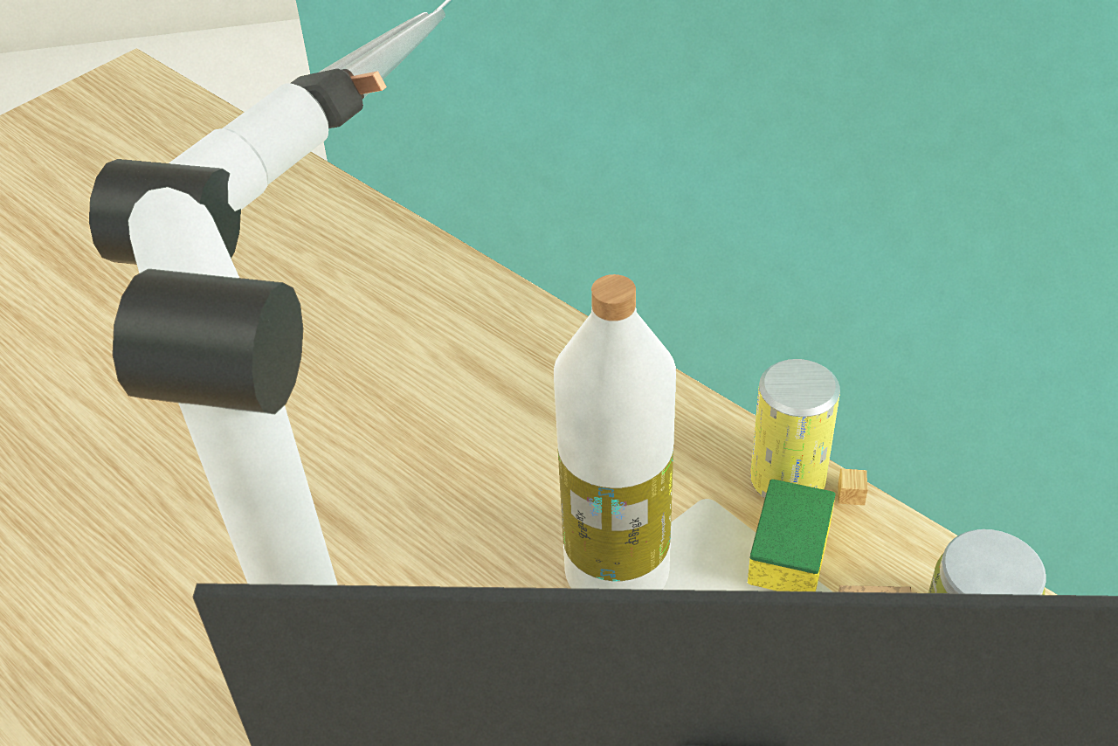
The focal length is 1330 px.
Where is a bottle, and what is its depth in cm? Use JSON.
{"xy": [615, 445], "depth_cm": 95.0}
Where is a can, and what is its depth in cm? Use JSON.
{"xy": [794, 424], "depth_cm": 108.5}
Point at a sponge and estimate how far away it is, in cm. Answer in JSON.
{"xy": [790, 537], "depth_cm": 108.7}
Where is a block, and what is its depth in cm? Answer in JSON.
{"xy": [852, 486], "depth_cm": 114.6}
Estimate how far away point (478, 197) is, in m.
1.870
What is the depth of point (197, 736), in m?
1.024
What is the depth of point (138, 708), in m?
1.044
